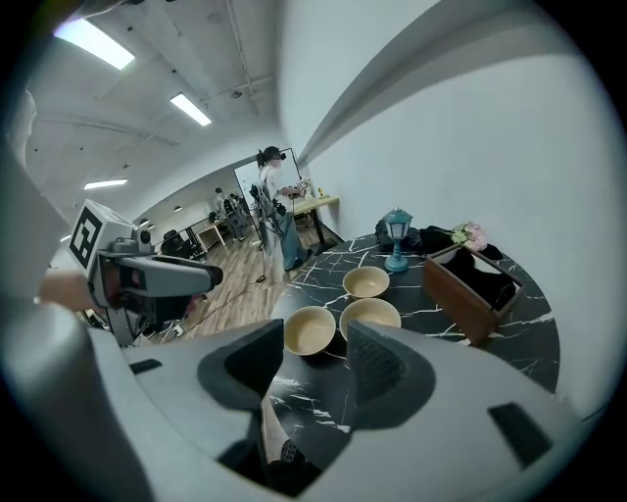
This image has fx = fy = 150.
Question: Locate a small teal lantern and estimate the distance from the camera (m). (Use "null" if it's out of view.)
Answer: (396,238), 0.37 m

Question: Is a person in the frame?
Answer: Yes.

